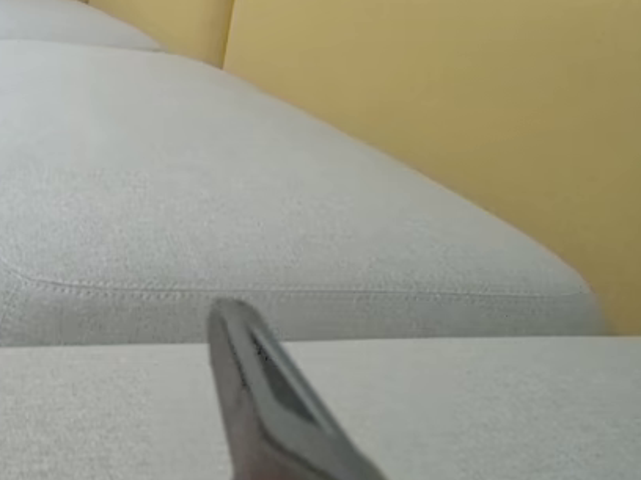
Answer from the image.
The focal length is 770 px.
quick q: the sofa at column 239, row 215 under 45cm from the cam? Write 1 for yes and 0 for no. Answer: 0
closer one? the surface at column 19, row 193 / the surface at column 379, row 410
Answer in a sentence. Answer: Between the surface at column 19, row 193 and the surface at column 379, row 410, the lens is nearest to the surface at column 379, row 410.
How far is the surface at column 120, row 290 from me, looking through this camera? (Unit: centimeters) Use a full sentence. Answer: The distance from the camera to the surface at column 120, row 290 comes out to 54.3cm.
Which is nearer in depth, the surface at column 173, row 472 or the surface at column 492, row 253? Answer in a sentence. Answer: Out of the surface at column 173, row 472 and the surface at column 492, row 253, closest to the camera is the surface at column 173, row 472.
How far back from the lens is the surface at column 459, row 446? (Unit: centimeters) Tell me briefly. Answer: The depth of the surface at column 459, row 446 is 35.7cm.
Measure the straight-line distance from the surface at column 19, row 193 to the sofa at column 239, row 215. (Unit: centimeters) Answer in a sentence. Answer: Measured in 3D, the distance from the surface at column 19, row 193 to the sofa at column 239, row 215 is 18.8cm.
